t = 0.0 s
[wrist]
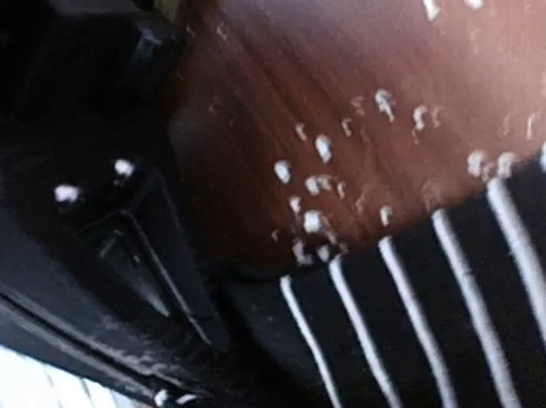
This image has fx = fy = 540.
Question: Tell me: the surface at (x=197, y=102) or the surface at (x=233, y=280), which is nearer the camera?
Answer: the surface at (x=233, y=280)

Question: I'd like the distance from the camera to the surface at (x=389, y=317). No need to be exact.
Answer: roughly 0.10 meters

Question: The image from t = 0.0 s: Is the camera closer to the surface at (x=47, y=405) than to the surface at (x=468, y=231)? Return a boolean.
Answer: false

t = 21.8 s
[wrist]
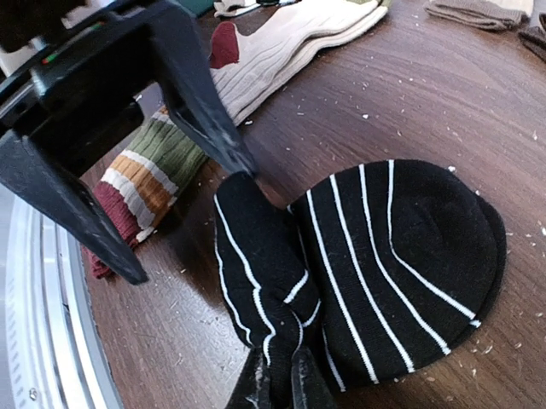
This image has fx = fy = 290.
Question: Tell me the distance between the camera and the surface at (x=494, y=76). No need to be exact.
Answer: roughly 0.13 meters

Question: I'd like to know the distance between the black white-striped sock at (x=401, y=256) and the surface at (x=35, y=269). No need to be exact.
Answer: roughly 0.29 meters

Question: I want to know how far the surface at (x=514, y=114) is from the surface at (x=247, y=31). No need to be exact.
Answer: roughly 0.25 meters

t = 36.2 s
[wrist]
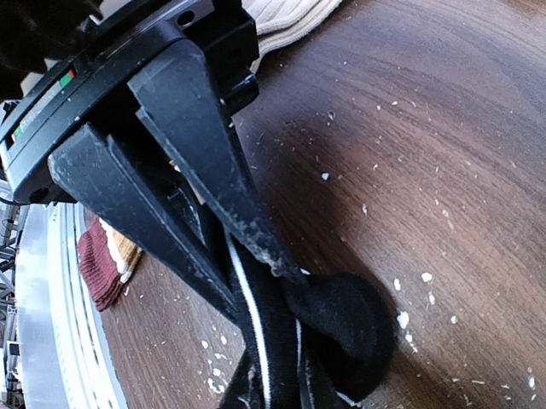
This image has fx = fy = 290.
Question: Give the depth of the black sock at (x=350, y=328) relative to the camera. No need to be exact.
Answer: roughly 0.08 meters

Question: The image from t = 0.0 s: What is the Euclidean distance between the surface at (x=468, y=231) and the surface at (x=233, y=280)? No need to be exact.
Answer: roughly 0.06 meters

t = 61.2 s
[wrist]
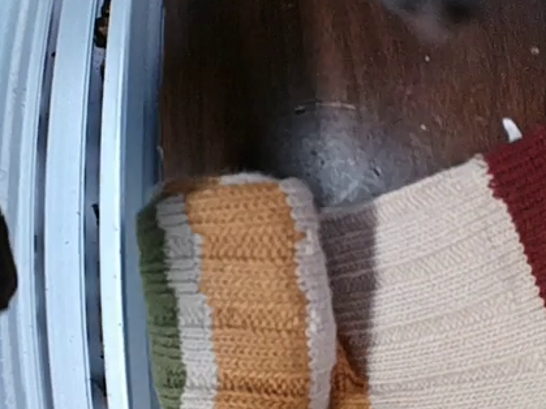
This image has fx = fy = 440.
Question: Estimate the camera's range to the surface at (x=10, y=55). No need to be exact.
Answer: roughly 0.16 meters

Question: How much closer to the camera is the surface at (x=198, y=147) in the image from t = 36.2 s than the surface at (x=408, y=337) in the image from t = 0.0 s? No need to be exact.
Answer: 0.03 meters

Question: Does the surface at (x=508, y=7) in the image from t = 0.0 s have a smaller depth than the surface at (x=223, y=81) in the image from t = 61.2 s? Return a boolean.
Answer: true

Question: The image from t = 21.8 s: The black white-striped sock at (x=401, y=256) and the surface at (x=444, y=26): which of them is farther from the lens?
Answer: the surface at (x=444, y=26)

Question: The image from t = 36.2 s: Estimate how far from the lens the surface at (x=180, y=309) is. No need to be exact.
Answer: roughly 0.14 meters

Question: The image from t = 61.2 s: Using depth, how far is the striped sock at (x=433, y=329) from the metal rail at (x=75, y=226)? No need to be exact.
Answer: roughly 0.11 meters

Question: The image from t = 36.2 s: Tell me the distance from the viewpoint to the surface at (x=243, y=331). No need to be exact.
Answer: roughly 0.07 meters

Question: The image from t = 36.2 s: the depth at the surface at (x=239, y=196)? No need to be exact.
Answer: roughly 0.07 meters

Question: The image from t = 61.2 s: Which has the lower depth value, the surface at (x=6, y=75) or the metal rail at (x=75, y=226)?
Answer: the metal rail at (x=75, y=226)

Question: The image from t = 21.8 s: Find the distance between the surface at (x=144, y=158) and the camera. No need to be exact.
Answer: roughly 0.18 meters

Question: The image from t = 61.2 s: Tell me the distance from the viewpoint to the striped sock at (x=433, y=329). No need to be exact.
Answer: roughly 0.08 meters

